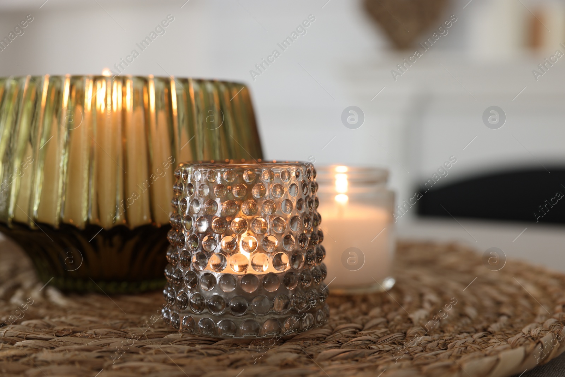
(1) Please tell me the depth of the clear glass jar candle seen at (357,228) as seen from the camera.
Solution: about 467 millimetres
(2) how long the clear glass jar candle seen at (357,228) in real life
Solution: about 72 millimetres
